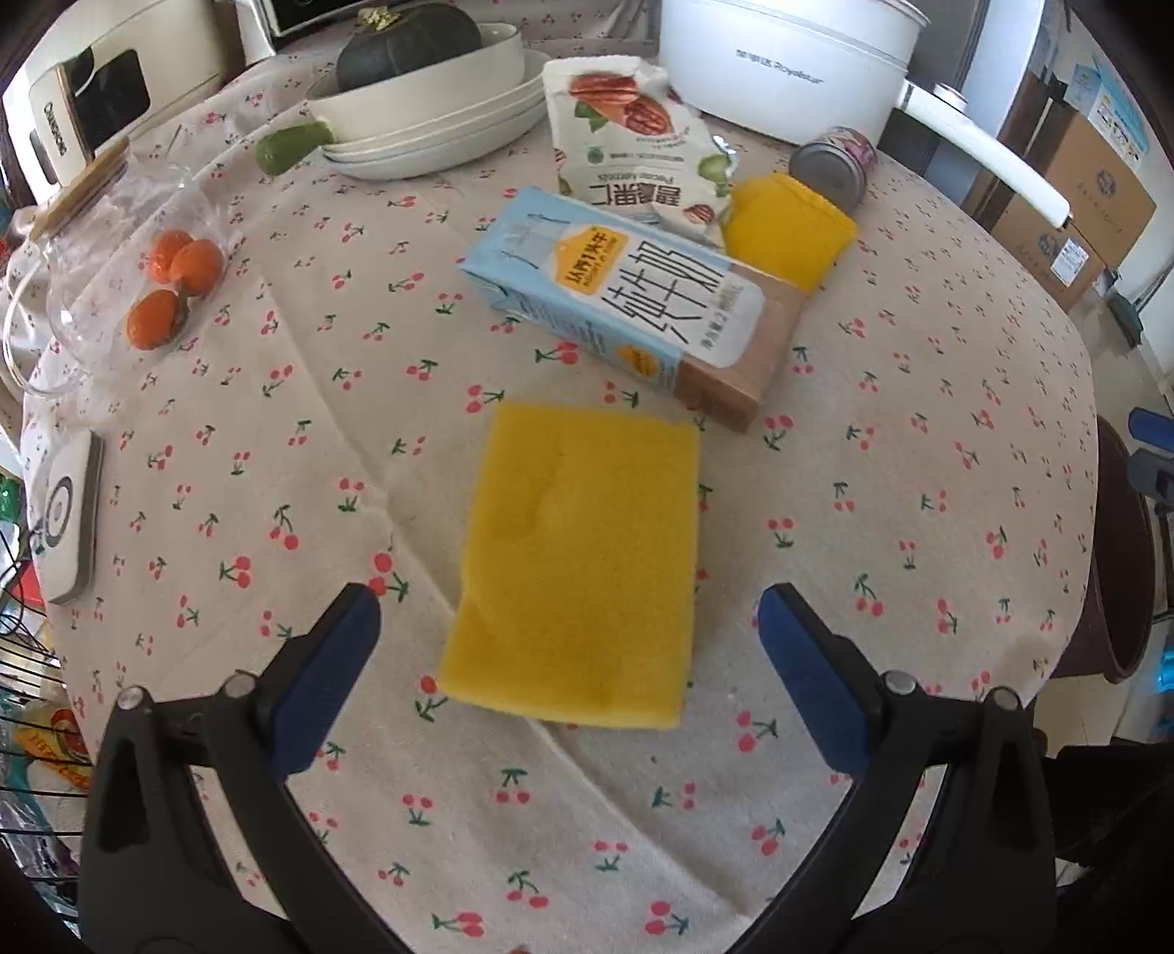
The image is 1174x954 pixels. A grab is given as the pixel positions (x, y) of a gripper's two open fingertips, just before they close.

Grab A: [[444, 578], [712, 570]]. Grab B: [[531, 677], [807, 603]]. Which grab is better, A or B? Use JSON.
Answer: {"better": "A", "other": "finger_hits_object"}

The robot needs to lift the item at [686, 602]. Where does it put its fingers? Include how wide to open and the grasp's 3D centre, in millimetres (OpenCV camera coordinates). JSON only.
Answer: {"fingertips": [[442, 551], [711, 585]], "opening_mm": 83, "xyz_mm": [3, 32, 131]}

